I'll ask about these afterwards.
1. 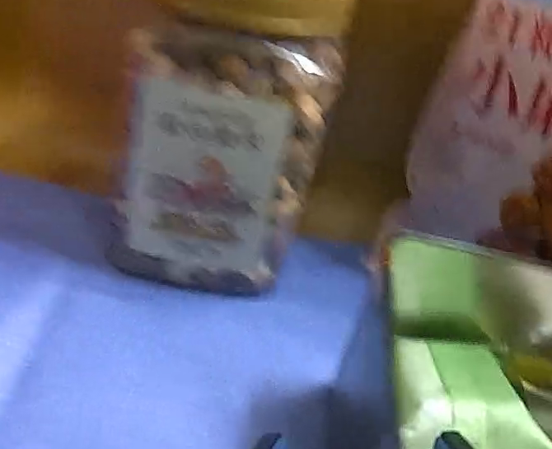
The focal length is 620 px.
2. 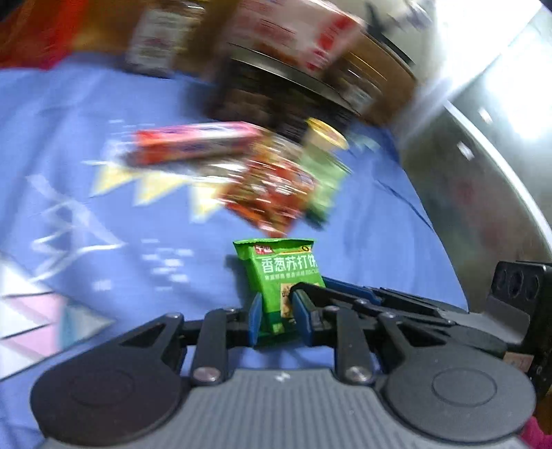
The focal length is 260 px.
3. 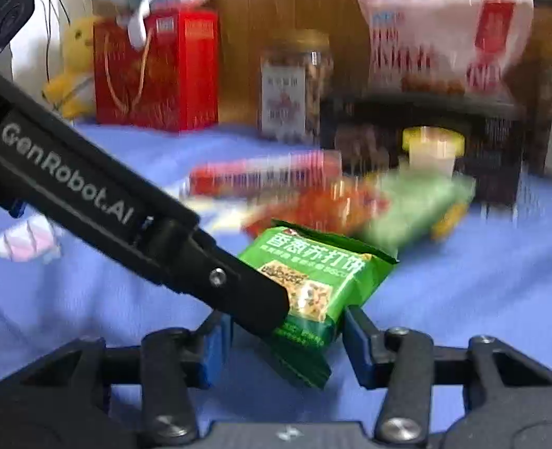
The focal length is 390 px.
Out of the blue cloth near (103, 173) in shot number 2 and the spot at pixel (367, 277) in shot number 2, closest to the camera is the blue cloth near (103, 173) in shot number 2.
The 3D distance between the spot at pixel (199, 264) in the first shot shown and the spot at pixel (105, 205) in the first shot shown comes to 9.3 cm.
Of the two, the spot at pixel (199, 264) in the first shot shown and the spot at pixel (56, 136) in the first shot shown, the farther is the spot at pixel (56, 136) in the first shot shown.
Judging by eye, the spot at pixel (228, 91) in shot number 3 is 63.7 cm from the camera.
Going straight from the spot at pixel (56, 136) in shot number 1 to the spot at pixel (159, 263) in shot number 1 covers 12.4 cm.
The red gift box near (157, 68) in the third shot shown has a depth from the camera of 53.4 cm.
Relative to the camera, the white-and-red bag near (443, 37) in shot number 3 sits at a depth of 40.2 cm.
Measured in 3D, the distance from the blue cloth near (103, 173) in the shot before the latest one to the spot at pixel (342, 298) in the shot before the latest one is 19.1 cm.
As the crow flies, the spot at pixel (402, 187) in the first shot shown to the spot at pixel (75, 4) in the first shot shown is 21.3 cm.
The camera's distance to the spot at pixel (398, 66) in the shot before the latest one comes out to 47.4 cm.
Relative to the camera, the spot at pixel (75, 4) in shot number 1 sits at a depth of 30.7 cm.
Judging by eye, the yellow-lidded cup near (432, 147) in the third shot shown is 25.5 cm from the camera.
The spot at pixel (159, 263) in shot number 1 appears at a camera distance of 28.0 cm.
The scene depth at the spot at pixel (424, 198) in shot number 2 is 60.6 cm.
